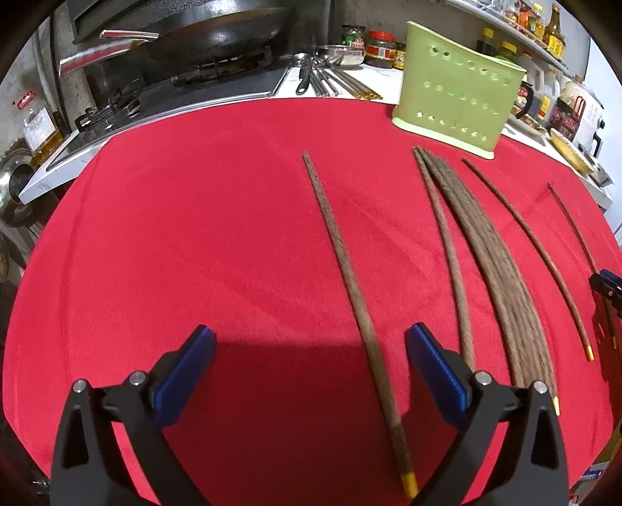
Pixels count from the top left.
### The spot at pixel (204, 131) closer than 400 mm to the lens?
Yes.

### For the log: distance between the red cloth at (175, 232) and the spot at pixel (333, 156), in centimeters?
14.6 cm.

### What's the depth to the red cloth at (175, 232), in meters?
0.154 m.

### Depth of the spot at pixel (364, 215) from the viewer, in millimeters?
160 mm.

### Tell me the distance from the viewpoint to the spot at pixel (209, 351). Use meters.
0.105 m.

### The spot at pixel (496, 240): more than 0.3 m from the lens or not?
No.

